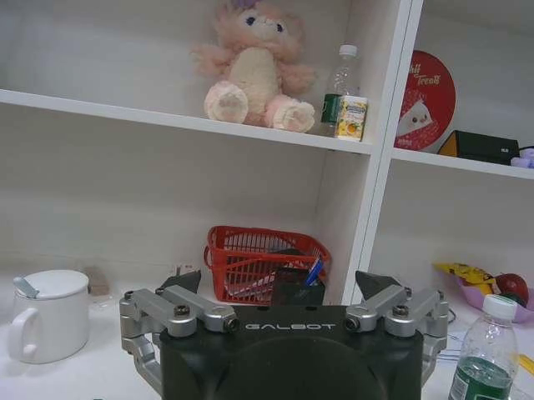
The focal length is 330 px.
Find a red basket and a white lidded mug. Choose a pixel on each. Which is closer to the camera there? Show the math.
Red basket: at (265, 262), depth ~ 63.1 cm
White lidded mug: at (47, 312), depth ~ 41.5 cm
Depths: 41.5 < 63.1
Closer: white lidded mug
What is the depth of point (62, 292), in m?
0.429
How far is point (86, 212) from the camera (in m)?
0.747
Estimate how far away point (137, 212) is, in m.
0.761
